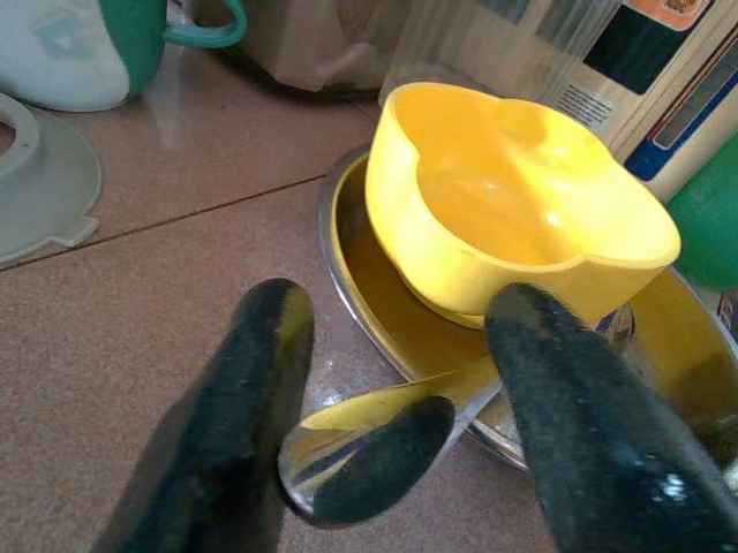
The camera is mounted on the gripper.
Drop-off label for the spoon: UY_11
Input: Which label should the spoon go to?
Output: The spoon should go to UY_11.
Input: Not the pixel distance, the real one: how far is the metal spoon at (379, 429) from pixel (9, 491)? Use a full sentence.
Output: The real-world distance between the metal spoon at (379, 429) and pixel (9, 491) is approximately 8.5 centimeters.
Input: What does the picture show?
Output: Two dark gripper fingers are around a shiny metal spoon, beside a yellow scalloped bowl sitting in a metal dish on a counter.
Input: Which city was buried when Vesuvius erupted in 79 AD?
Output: Pompeii was buried by the eruption, along with nearby towns such as Herculaneum.
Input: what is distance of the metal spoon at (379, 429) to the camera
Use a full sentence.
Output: The distance between the lens and the metal spoon at (379, 429) is 7.3 centimeters.
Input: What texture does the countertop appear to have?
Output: The countertop has a fine speckled look.
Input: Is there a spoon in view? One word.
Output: Yes
